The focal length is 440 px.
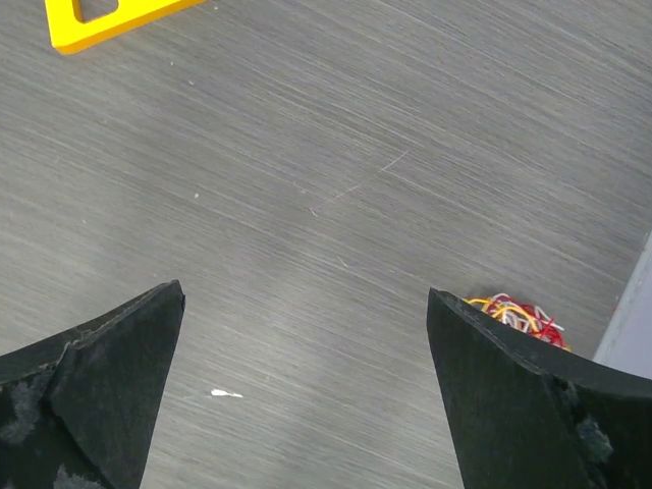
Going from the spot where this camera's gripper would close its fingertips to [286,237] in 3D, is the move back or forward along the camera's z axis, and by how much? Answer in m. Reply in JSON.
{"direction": "forward", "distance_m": 0.216}

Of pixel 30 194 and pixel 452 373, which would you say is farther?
pixel 30 194

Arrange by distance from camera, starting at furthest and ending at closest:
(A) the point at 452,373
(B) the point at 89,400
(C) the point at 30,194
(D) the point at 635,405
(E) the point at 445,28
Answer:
(E) the point at 445,28
(C) the point at 30,194
(A) the point at 452,373
(B) the point at 89,400
(D) the point at 635,405

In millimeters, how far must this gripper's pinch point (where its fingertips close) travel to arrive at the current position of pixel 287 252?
218

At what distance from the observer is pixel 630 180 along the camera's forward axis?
40.1 centimetres

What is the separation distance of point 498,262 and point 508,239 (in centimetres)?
2.2

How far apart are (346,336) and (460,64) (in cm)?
25.2

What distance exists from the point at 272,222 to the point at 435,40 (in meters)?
0.208

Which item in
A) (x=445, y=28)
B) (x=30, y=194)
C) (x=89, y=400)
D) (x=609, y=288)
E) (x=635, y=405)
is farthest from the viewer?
(x=609, y=288)

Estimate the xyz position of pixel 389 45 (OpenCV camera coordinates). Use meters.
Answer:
(0.053, -0.167, 0.371)

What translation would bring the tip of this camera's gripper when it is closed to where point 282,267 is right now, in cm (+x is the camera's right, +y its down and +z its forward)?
(-2.8, 0.2, 21.7)

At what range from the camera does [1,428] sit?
6.2 centimetres

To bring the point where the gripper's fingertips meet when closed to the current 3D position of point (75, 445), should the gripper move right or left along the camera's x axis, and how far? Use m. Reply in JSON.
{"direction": "left", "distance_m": 0.040}

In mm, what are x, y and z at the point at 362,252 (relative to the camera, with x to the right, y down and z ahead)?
(30, 6, 373)

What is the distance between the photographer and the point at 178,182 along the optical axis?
0.354 meters

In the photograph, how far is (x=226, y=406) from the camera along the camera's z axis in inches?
14.31

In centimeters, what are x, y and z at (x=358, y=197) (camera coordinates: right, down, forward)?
(2.7, -4.0, 37.2)

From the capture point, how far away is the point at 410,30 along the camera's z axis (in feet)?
1.224

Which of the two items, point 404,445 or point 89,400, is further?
point 404,445

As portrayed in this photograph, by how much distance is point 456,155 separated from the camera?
381mm

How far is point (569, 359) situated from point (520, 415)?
1.5 cm

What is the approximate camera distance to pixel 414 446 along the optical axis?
38.4 centimetres

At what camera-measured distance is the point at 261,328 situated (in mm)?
365

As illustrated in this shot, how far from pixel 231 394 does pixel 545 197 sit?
12.58 inches

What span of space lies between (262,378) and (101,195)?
199 millimetres

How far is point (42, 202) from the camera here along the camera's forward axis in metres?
0.342

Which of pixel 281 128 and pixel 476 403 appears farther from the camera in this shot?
pixel 281 128
